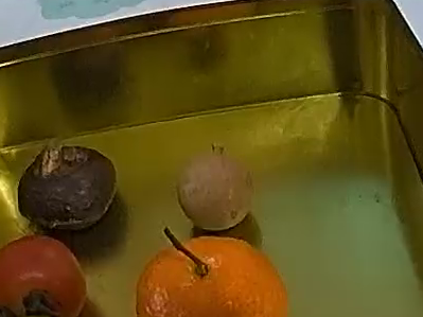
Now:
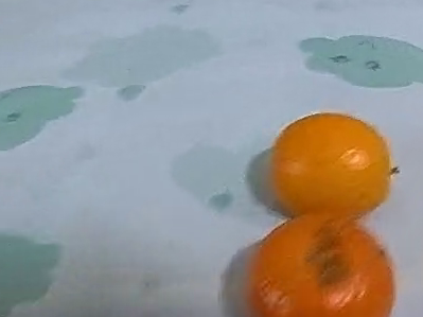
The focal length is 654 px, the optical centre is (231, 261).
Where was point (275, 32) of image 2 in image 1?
out of view
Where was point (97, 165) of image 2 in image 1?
out of view
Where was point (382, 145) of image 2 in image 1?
out of view
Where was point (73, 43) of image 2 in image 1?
out of view
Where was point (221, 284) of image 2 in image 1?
out of view
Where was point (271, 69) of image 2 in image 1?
out of view
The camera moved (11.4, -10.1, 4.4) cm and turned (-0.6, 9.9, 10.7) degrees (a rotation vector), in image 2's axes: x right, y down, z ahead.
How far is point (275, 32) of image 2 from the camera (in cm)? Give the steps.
Same point in image 1: out of view, so can't triangulate
Depth by eye: about 29.5 cm
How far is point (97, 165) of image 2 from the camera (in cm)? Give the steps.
Same point in image 1: out of view, so can't triangulate
Depth by eye: about 25.3 cm
